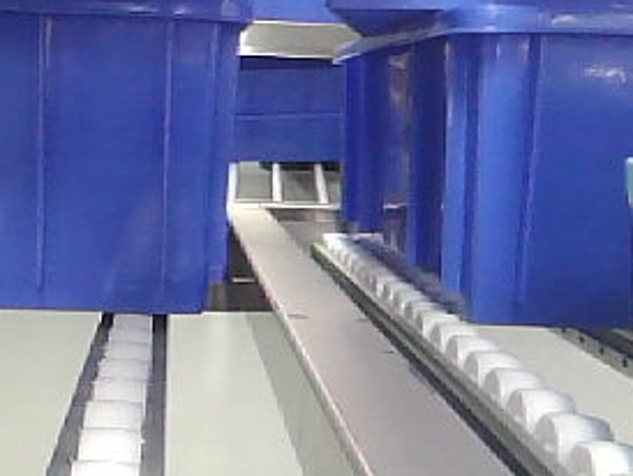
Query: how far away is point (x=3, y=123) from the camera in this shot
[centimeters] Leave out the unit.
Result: 58.0
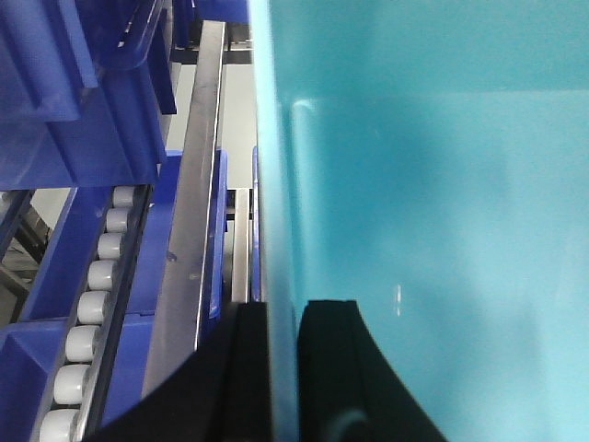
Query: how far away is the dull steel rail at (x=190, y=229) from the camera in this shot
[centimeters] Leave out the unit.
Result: 44.1
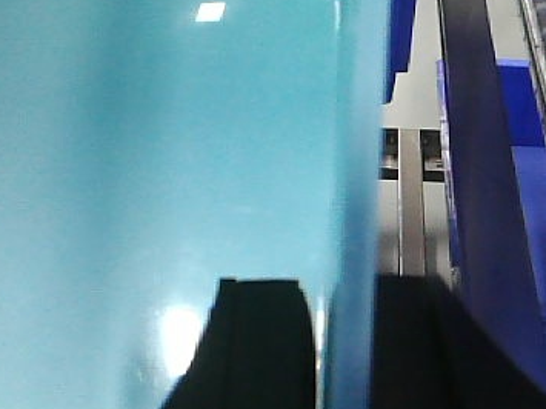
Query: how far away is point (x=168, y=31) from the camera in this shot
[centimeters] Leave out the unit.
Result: 21.5
